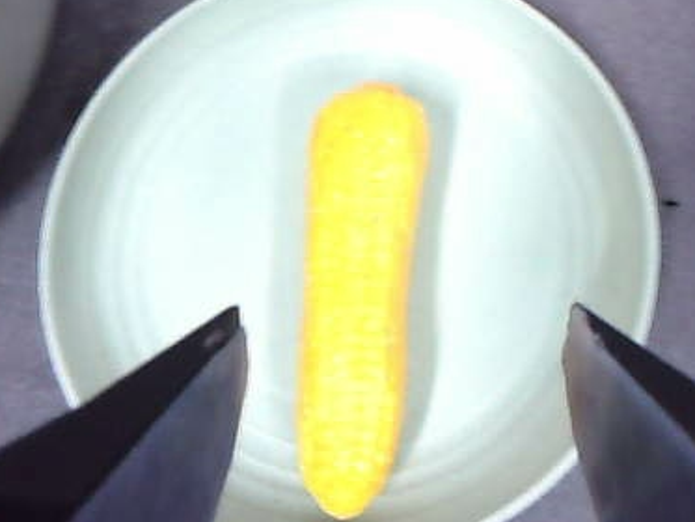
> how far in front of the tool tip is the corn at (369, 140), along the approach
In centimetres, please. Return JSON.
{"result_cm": 13.5}
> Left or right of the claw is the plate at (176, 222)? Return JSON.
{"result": "left"}
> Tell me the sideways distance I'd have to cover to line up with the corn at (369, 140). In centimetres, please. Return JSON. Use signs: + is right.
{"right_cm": -1.2}
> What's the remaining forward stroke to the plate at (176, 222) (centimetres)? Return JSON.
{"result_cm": 15.6}
